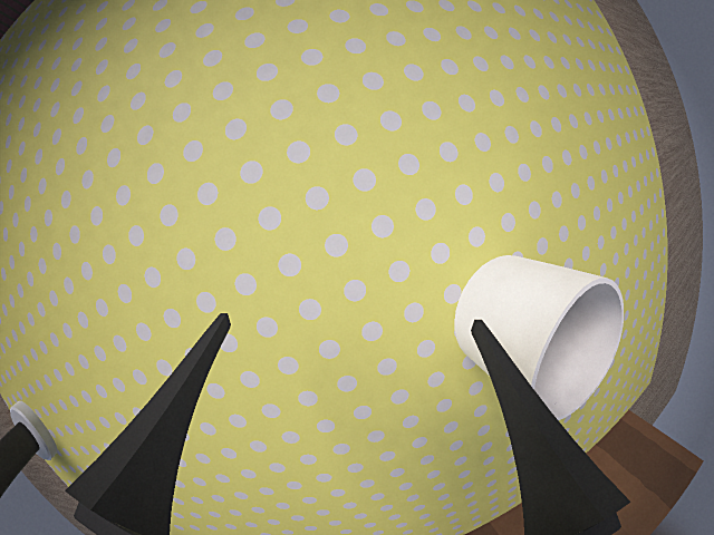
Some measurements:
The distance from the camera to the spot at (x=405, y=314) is 0.186 metres.
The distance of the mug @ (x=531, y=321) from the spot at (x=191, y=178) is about 0.212 metres.
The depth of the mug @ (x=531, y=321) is 0.120 metres.
